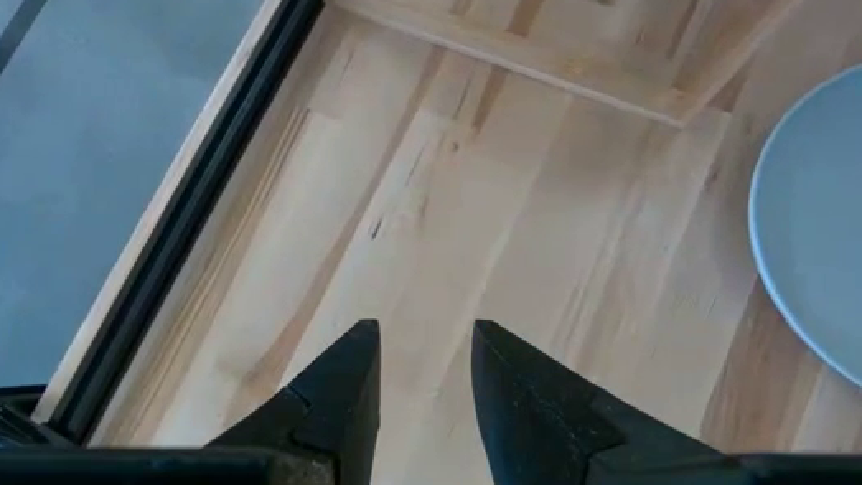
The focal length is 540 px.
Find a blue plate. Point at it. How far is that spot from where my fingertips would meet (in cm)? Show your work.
Where the fingertips would meet: pixel (434, 345), depth: about 11.0 cm
Blue plate: pixel (829, 183), depth: about 30.0 cm
Ahead = object depth - fingertip depth = 30.0 - 11.0 = 19.0 cm
Right of the fingertips: about 24.3 cm
Down from the fingertips: about -5.8 cm
Total distance = sqrt(ahead^2 + right^2 + down^2) = sqrt(19.0^2 + 24.3^2 + (-5.8)^2) = 31.4 cm
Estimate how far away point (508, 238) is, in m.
0.325
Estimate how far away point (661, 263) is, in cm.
30.9
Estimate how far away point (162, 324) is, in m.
0.345
